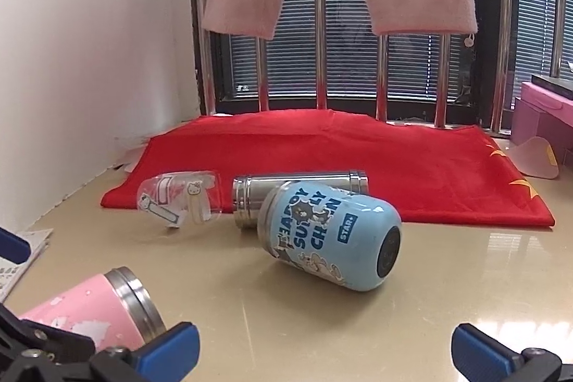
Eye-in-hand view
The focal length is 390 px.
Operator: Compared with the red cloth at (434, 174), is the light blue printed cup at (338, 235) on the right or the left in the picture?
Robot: left
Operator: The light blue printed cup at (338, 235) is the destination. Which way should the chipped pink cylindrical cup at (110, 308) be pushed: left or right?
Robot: right
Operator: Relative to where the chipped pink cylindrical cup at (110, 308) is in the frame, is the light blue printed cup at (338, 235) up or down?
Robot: up
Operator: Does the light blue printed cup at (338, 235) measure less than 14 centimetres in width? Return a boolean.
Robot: true
